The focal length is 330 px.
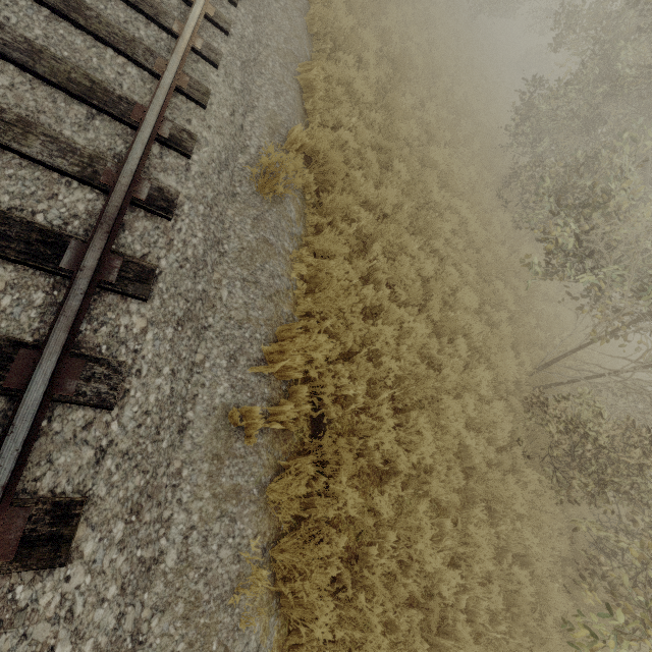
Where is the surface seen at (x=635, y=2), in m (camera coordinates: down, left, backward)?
(-8.88, -8.49, -8.95)

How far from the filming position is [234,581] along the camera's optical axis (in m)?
2.79

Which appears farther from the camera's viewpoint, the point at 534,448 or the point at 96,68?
the point at 534,448

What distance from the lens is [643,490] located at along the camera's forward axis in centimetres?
618

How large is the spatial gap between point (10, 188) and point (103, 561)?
297cm

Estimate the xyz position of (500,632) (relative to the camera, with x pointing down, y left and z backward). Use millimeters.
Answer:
(4574, -2611, -4871)

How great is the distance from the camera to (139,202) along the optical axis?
3256 mm

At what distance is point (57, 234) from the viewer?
8.91 ft

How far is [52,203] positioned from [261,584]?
3805 millimetres

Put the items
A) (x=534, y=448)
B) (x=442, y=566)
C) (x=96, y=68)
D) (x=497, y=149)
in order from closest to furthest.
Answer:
(x=96, y=68)
(x=442, y=566)
(x=534, y=448)
(x=497, y=149)

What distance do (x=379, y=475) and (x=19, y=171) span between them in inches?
209

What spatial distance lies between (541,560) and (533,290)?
7.99 m

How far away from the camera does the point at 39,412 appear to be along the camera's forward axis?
2.24 m

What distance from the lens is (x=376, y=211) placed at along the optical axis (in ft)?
23.3

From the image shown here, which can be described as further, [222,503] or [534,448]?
[534,448]

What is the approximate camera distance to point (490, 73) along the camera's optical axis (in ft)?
71.4

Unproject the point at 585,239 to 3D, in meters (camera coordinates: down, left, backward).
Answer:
(-2.17, -6.53, -8.21)

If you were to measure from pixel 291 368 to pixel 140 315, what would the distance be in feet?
5.31

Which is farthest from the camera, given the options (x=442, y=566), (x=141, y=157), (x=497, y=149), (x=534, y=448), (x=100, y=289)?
(x=497, y=149)

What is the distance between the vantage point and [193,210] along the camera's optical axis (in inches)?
145

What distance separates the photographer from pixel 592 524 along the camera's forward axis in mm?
6180

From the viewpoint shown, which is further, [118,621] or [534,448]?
[534,448]
